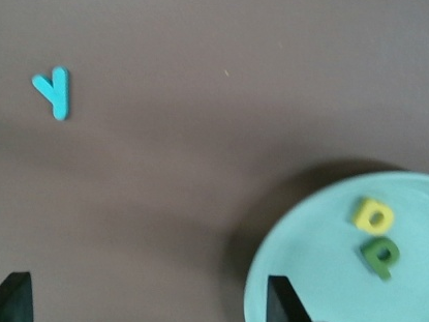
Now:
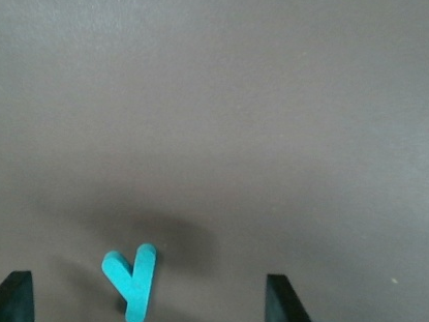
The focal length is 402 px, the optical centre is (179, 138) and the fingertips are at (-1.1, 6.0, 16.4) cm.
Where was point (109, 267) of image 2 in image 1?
[37, 83]
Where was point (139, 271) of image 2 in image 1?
[57, 83]
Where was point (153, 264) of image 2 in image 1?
[66, 78]
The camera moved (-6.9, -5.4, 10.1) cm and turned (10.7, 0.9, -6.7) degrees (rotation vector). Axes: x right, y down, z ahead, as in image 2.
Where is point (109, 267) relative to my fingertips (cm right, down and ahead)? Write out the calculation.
Same point in image 1: (37, 83)
Lens distortion: small
With the camera's turn undone = (37, 83) rotated by (-10.7, -0.9, 6.7) degrees = (35, 142)
Disparity in y = 142 - 267 = -125 px
Pixels from centre = 142 - 138 = 4 px
Depth = (focal length * move down - pixels from centre * move ahead) / disparity = (402 * (-5.4) - 4 * 10.1) / (-125) = (-2170.8 - 40.4) / (-125) = -2211.2 / (-125) = 17.7 cm
Right of the camera = (x - centre x) * depth / focal length = (109 - 179) * 17.7 / 402 = -3.1 cm
Down from the camera = (y - centre y) * depth / focal length = (267 - 138) * 17.7 / 402 = 5.7 cm
Offset = (right, down, depth) - fingertips = (-3.1, 5.7, 17.7) - (-1.1, 6.0, 16.4) = (-2.0, -0.3, 1.3) cm
Between the fingers? maybe
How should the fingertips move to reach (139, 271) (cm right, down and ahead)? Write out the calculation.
Same point in image 1: (57, 83)
Lens distortion: small
With the camera's turn undone = (57, 83) rotated by (-10.7, -0.9, 6.7) degrees = (54, 144)
Disparity in y = 144 - 271 = -127 px
Pixels from centre = 144 - 138 = 6 px
Depth = (focal length * move down - pixels from centre * move ahead) / disparity = (402 * (-5.4) - 6 * 10.1) / (-127) = (-2170.8 - 60.6) / (-127) = -2231.4 / (-127) = 17.6 cm
Right of the camera = (x - centre x) * depth / focal length = (139 - 179) * 17.6 / 402 = -1.8 cm
Down from the camera = (y - centre y) * depth / focal length = (271 - 138) * 17.6 / 402 = 5.8 cm
Offset = (right, down, depth) - fingertips = (-1.8, 5.8, 17.6) - (-1.1, 6.0, 16.4) = (-0.7, -0.2, 1.2) cm
Between the fingers? maybe
